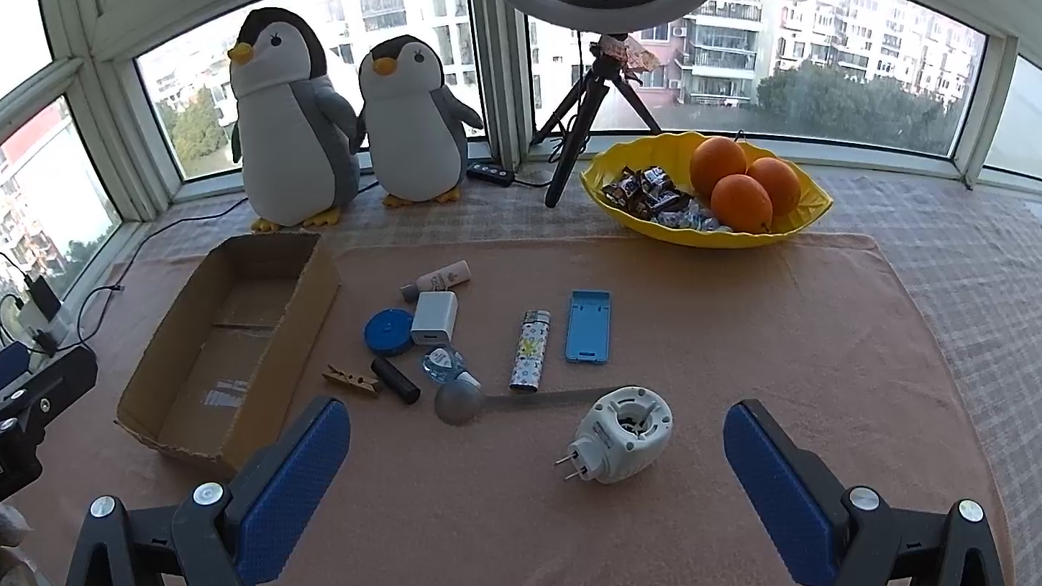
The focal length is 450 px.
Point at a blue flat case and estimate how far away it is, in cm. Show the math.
Pixel: (589, 324)
Opposite edges: (566, 325), (609, 328)
Size in pixels = sqrt((609 - 566)^2 + (328 - 325)^2) = 43 px
Actual size: about 3.9 cm
Depth = focal length * actual size / size in pixels = 450 * 3.9 / 43 = 40.8 cm
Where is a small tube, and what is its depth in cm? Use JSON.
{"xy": [441, 277], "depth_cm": 43.6}
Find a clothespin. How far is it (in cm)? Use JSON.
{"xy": [350, 380], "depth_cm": 35.8}
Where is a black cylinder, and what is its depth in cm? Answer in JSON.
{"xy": [395, 380], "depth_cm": 35.3}
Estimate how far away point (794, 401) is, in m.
0.32
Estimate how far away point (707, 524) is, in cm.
26.0
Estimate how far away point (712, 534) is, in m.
0.25
